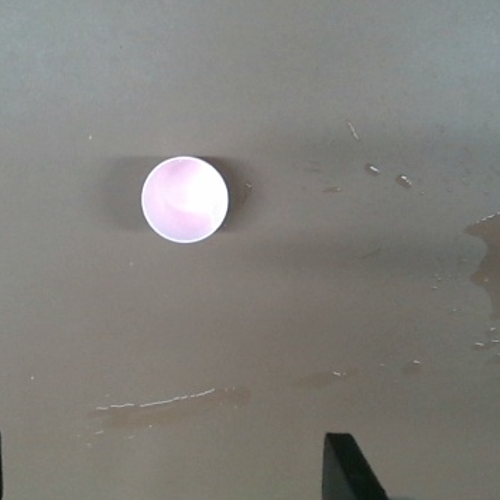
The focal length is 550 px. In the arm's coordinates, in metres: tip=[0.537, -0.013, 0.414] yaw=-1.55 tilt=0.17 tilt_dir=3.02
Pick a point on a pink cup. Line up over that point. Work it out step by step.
Pink cup: pixel (185, 192)
Where the gripper would land: (197, 218)
Error right in the image ≈ -0.013 m
Error up in the image ≈ 0.021 m
Image right, in the arm's axes = (cos(yaw), sin(yaw)) = (cos(-1.55), sin(-1.55)) = (0.021, -1.000)
Image up, in the arm's axes = (-sin(yaw), cos(yaw)) = (1.000, 0.021)
Move = error right × image right + error up × image up = -0.013 × (0.021, -1.000) + 0.021 × (1.000, 0.021) = (0.021, 0.013) m
New position = tip + move = (0.537, -0.013) + (0.021, 0.013) = (0.558, 0.000) m
Length of the move = √(0.021² + 0.013²) = 0.025 m
Lined up to begin with (within 0.02 m)? 0.025 ≥ 0.02, so no
